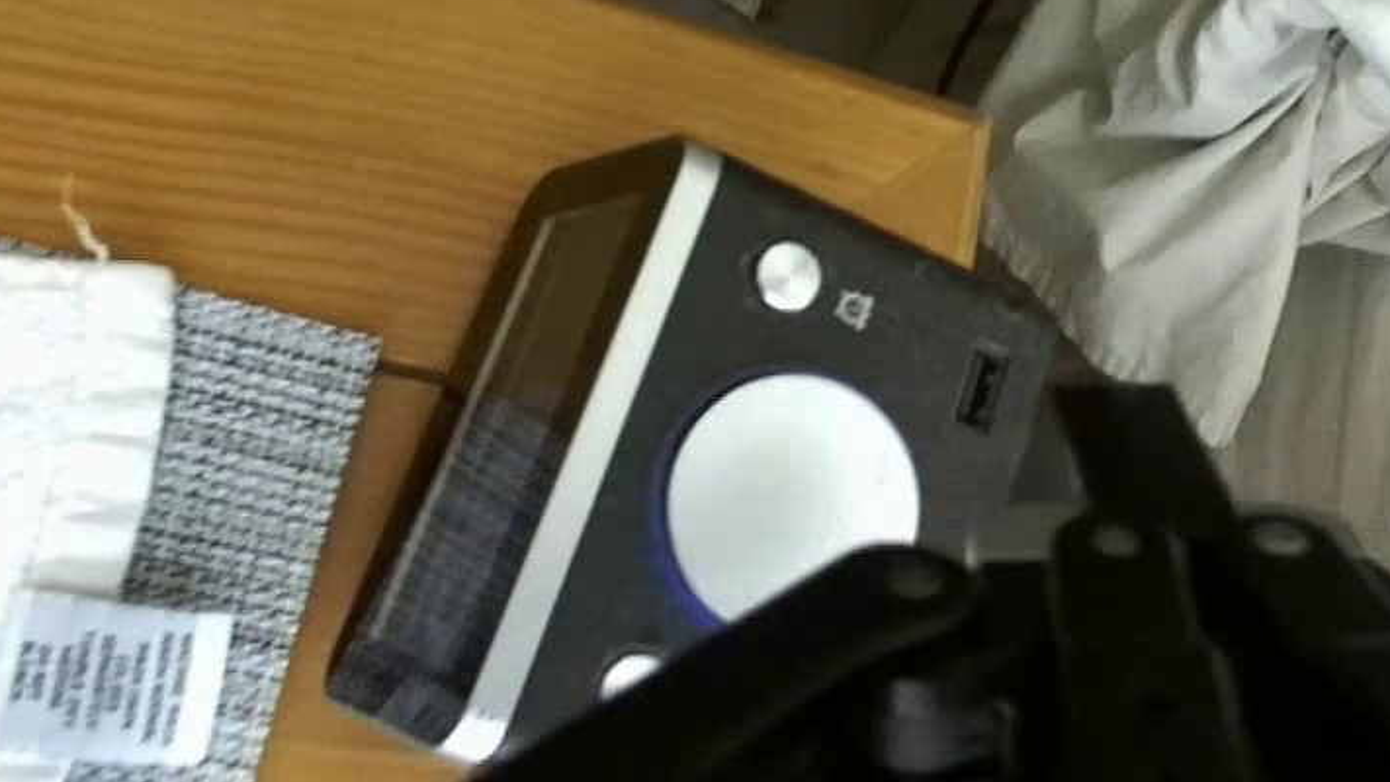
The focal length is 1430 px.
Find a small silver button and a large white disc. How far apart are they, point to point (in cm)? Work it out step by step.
Small silver button: pixel (784, 278), depth ≈ 21.8 cm
Large white disc: pixel (794, 485), depth ≈ 21.2 cm
Gap in the image plane ≈ 3.1 cm
Depth gap = 21.8 - 21.2 = 0.6 cm
Distance = sqrt(gap in the image plane^2 + depth gap^2) = sqrt(3.1^2 + 0.6^2) = 3.2 cm
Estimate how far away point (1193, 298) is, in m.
0.54
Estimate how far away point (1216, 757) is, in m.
0.09
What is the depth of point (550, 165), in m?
0.28
